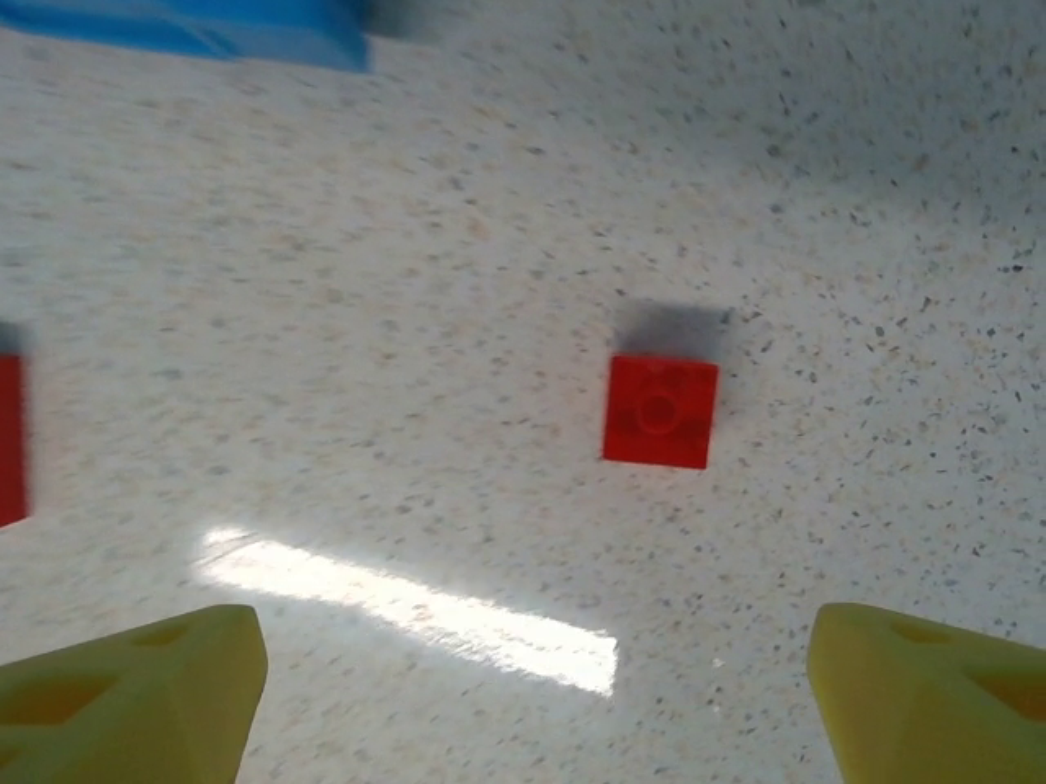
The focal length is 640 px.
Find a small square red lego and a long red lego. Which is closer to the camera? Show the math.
Small square red lego: pixel (659, 399), depth ≈ 19.1 cm
Long red lego: pixel (12, 366), depth ≈ 23.3 cm
Comparison: 19.1 < 23.3
Answer: small square red lego
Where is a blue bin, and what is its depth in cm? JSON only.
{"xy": [296, 31], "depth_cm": 15.6}
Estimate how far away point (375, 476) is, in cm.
22.7
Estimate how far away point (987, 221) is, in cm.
19.3
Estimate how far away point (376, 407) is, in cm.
22.4
